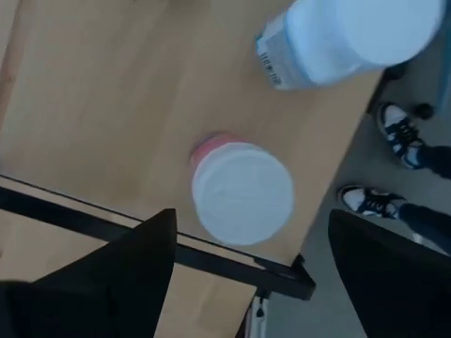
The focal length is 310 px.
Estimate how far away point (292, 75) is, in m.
0.144
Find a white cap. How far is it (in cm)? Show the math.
Location: (241, 178)
Opposite edges: (243, 143), (243, 244)
Span in the image = 244 - 143 = 101 px
True span ≈ 3.9 cm
Depth = focal length * true span / span in the image = 310 * 3.9 / 101 = 12.0 cm
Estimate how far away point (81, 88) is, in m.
0.169
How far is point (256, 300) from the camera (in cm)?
38.6
